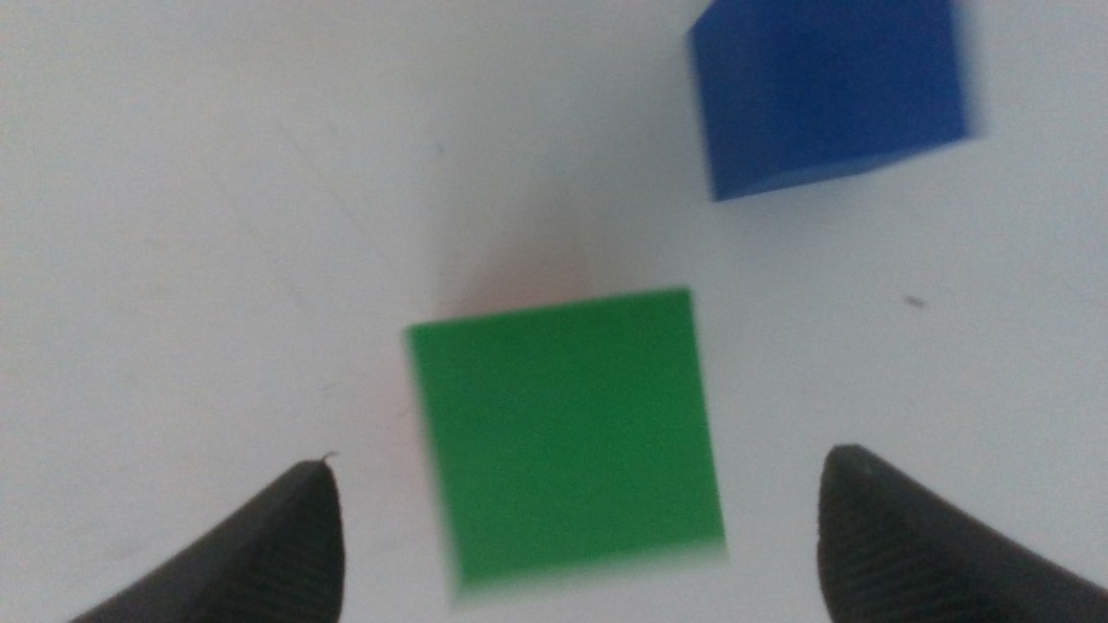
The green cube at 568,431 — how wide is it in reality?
About 0.052 m
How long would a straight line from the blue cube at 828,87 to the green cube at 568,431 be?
About 0.106 m
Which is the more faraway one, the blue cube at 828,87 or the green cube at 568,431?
The blue cube
